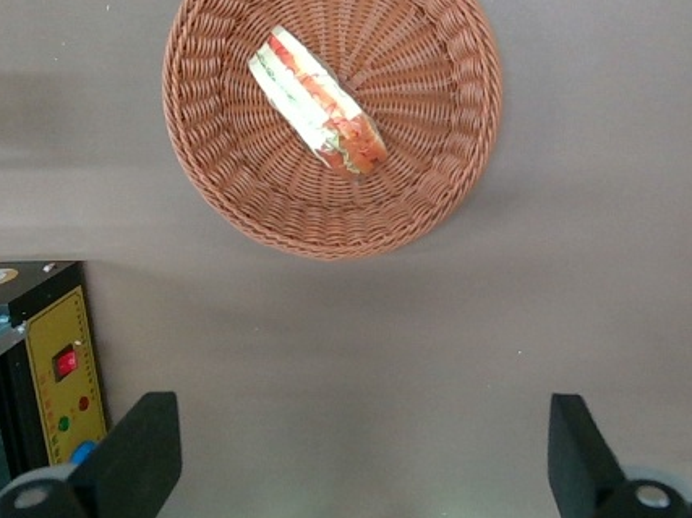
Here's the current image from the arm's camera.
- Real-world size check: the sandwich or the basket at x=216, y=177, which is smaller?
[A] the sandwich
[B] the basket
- [A]
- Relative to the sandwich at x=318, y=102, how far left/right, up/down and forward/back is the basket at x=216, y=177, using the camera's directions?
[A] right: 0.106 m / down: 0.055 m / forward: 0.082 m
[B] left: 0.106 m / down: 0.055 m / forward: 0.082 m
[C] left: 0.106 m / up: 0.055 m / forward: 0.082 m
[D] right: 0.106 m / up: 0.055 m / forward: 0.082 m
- [B]
